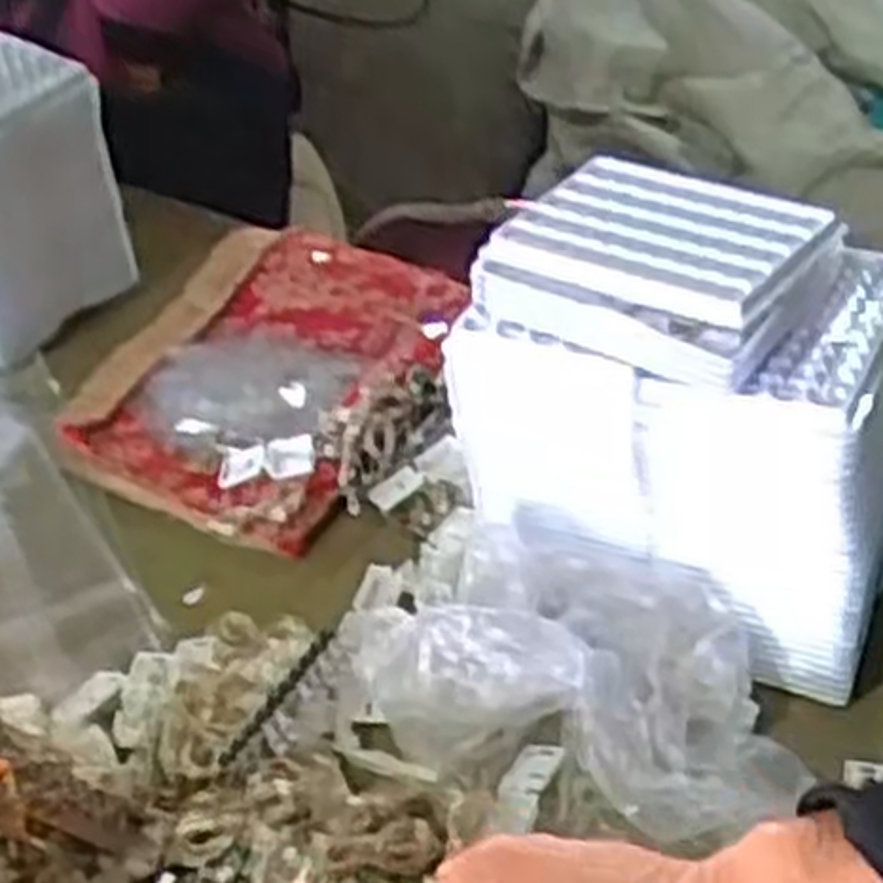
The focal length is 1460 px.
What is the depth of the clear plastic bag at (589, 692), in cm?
62.4
